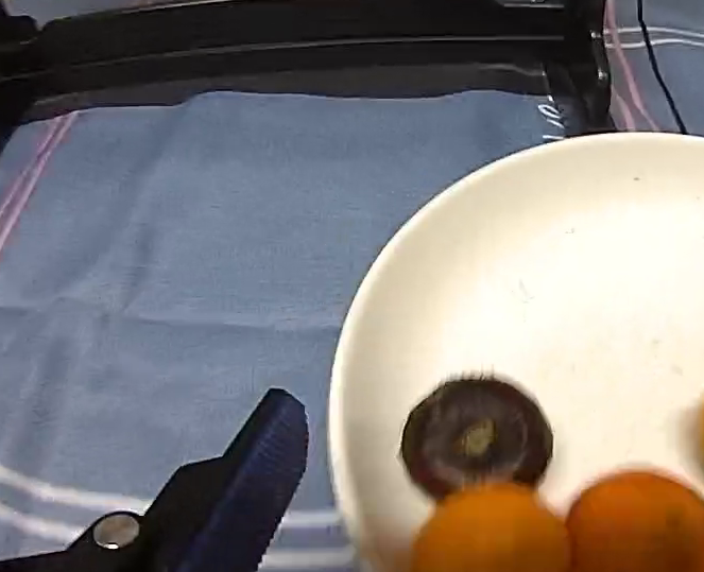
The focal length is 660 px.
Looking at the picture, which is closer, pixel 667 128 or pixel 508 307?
pixel 508 307

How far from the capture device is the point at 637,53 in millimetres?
352

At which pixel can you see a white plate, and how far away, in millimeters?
(637, 223), 241 millimeters

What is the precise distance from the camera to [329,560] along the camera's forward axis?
0.607 feet

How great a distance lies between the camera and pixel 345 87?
34.5cm

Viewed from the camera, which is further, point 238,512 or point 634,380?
point 634,380

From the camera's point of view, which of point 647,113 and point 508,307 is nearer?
point 508,307

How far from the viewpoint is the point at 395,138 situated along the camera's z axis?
0.32 meters

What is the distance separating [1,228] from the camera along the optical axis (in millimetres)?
296

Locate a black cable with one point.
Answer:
(653, 64)

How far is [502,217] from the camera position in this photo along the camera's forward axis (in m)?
0.24

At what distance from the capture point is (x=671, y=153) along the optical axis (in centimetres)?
24.3

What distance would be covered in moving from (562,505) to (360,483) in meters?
0.06

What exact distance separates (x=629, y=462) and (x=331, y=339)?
11.4 cm

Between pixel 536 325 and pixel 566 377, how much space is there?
0.02 meters

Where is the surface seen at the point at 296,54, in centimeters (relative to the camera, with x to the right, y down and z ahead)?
(-3.1, -11.4, 31.4)

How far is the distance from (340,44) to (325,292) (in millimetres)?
131

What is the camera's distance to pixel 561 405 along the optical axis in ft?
0.67

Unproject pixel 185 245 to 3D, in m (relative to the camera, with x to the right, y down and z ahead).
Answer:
(-0.073, -0.016, 0.276)
